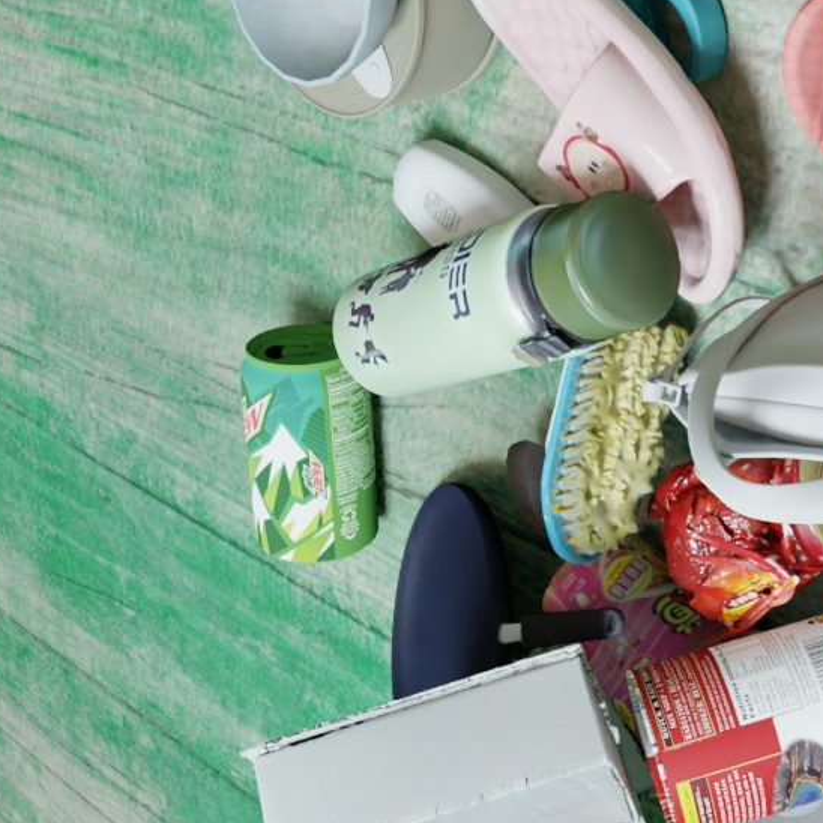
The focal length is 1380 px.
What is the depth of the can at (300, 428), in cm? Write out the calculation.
Edge pixels: (297, 324), (323, 561)
True size across the view ≈ 15.9 cm
Size in pixels = √((323 - 297)² + (561 - 324)²) = 238 px
Distance from the camera = focal length × true size / size in pixels = 1380 × 15.9 / 238 = 92.2 cm
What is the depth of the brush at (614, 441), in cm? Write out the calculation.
Edge pixels: (627, 333), (581, 562)
True size across the view ≈ 12.4 cm
Size in pixels = √((627 - 581)² + (562 - 333)²) = 234 px
Distance from the camera = focal length × true size / size in pixels = 1380 × 12.4 / 234 = 73.1 cm
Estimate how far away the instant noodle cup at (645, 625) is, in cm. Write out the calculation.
Edge pixels: (542, 598), (734, 635)
True size across the view ≈ 11.1 cm
Size in pixels = √((734 - 542)² + (635 - 598)²) = 196 px
Distance from the camera = focal length × true size / size in pixels = 1380 × 11.1 / 196 = 78.2 cm
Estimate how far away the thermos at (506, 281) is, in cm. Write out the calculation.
Edge pixels: (338, 355), (675, 237)
True size across the view ≈ 18.5 cm
Size in pixels = √((675 - 338)² + (355 - 237)²) = 357 px
Distance from the camera = focal length × true size / size in pixels = 1380 × 18.5 / 357 = 71.5 cm
